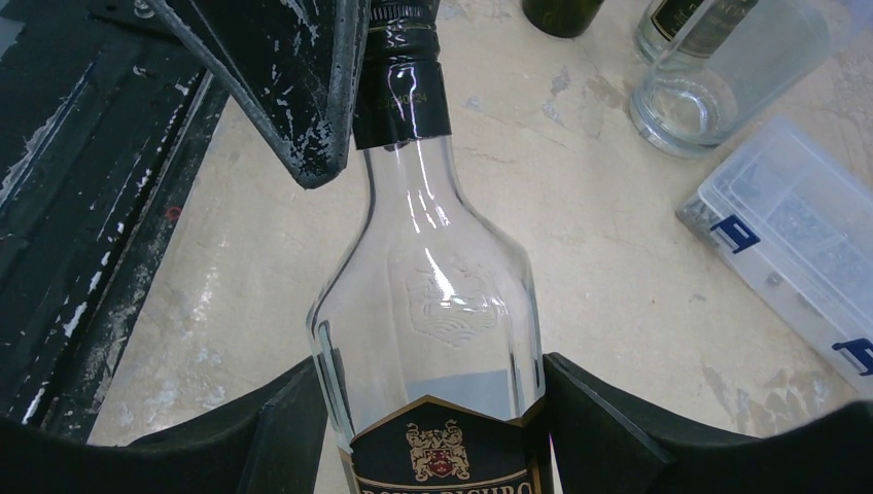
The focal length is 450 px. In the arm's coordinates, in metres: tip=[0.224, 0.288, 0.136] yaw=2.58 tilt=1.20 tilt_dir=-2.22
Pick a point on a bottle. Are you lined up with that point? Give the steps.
Bottle: pixel (422, 323)
Going straight down, the gripper lands at: (437, 362)
Offset right in the image ≈ -0.011 m
Offset up in the image ≈ 0.004 m
Image right, in the arm's axes = (cos(yaw), sin(yaw)) = (cos(2.58), sin(2.58)) = (-0.846, 0.533)
Image up, in the arm's axes = (-sin(yaw), cos(yaw)) = (-0.533, -0.846)
Move = offset right · image right + offset up · image up = -0.011 · (-0.846, 0.533) + 0.004 · (-0.533, -0.846) = (0.007, -0.009) m
Target = tip + move = (0.224, 0.288) + (0.007, -0.009) = (0.231, 0.279) m
Length of the move = √(0.007² + (-0.009)²) = 0.011 m
Lined up (within 0.02 m)? 0.011 < 0.02, so yes
